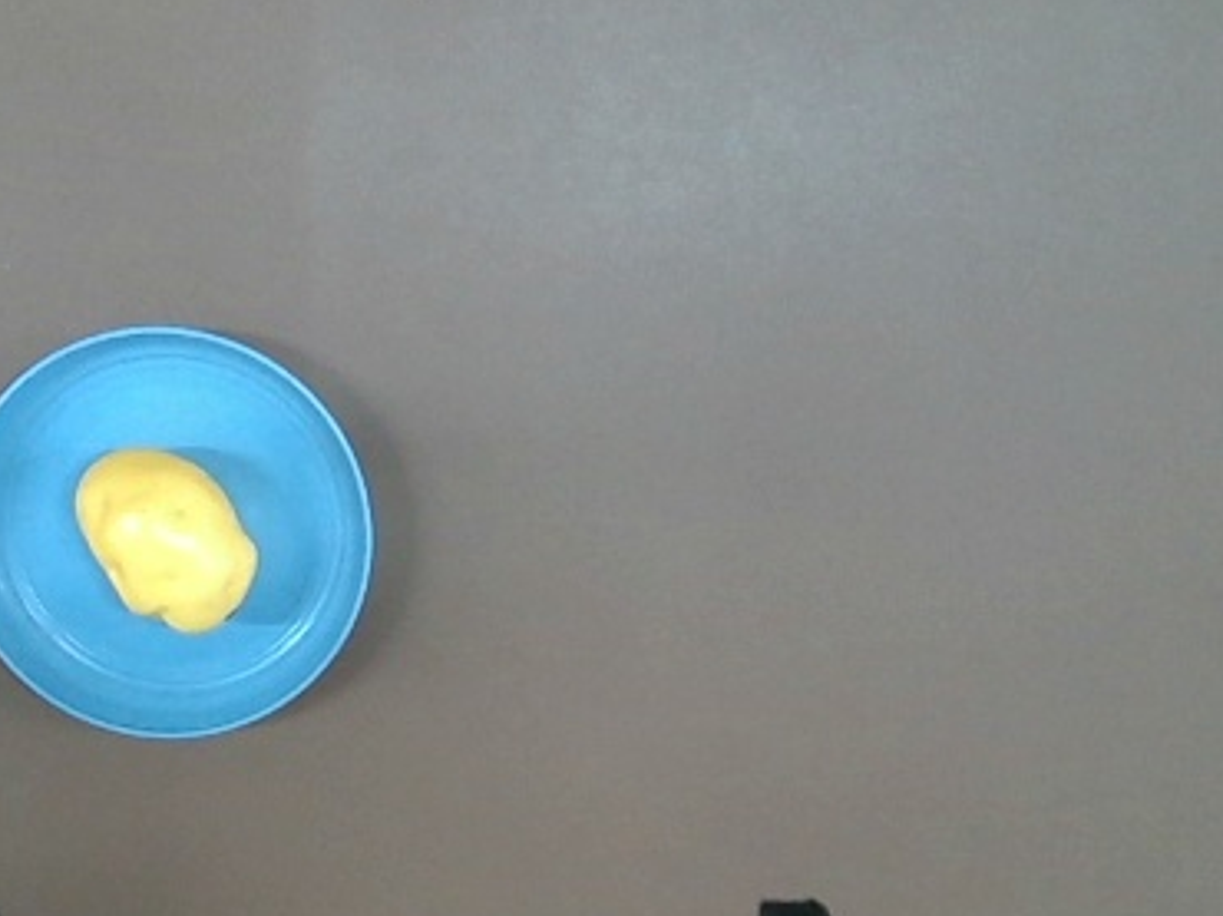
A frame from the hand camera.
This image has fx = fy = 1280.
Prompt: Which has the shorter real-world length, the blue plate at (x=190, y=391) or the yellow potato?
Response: the yellow potato

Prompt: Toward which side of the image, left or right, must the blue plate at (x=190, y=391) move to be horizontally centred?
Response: right

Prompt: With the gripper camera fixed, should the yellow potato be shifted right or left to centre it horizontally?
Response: right

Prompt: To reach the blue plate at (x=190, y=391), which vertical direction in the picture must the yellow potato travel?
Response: up

